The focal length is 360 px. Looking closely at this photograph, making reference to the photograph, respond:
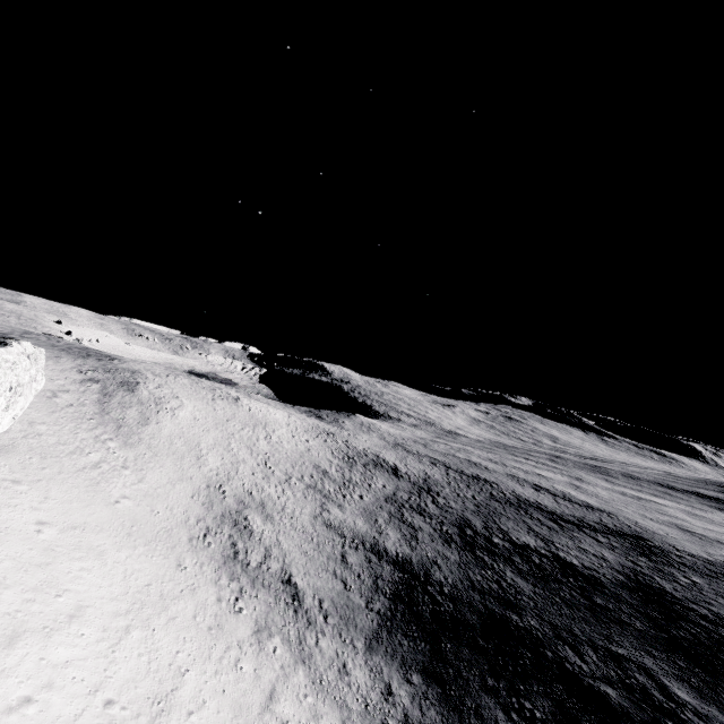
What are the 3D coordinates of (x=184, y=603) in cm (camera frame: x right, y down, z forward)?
(-1362, 1858, 2784)

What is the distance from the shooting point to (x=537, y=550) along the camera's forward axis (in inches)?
2053

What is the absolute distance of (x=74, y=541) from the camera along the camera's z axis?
26.6 meters

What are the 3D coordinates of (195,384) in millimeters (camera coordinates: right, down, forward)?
(-32640, 4315, 70812)

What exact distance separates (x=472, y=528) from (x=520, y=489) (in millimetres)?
30326

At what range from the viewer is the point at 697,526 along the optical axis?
79875mm

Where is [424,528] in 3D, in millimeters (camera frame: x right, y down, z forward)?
(9127, 24257, 52625)

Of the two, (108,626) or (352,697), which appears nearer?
(108,626)

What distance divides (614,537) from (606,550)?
23.8 ft

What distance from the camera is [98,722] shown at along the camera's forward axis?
16.1 metres

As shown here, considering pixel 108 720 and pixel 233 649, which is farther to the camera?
pixel 233 649

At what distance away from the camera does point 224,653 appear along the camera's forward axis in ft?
82.3

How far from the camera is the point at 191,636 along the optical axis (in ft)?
82.2

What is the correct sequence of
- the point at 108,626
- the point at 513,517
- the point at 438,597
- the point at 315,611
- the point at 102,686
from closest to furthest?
1. the point at 102,686
2. the point at 108,626
3. the point at 315,611
4. the point at 438,597
5. the point at 513,517

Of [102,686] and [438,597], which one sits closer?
[102,686]

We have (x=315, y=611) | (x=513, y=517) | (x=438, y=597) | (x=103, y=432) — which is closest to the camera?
(x=315, y=611)

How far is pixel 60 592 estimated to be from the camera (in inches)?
856

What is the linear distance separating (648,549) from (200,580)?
65955mm

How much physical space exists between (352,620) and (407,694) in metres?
7.74

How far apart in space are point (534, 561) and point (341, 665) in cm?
3214

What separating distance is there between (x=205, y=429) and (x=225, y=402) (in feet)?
46.4

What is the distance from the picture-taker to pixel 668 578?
4825cm

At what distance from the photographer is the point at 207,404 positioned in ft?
207
